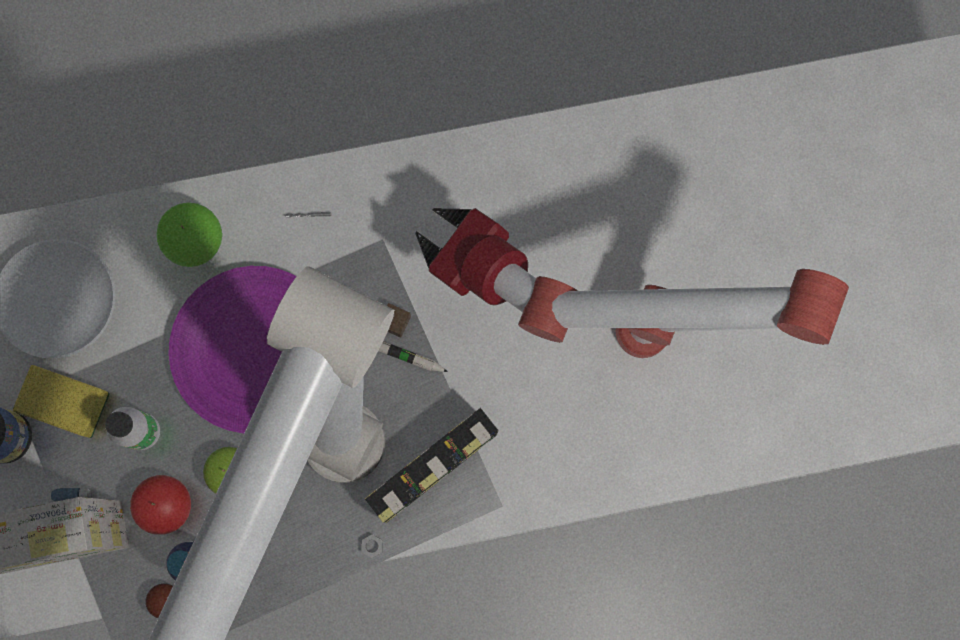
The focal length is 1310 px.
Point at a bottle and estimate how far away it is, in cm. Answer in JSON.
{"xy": [132, 428], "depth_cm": 157.3}
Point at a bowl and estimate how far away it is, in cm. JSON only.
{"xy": [55, 298], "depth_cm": 170.0}
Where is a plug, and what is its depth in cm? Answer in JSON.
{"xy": [69, 493], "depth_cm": 164.5}
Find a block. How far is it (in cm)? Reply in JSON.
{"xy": [398, 321], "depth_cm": 167.3}
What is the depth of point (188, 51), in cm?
253.1
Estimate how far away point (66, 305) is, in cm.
169.9
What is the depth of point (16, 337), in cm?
167.2
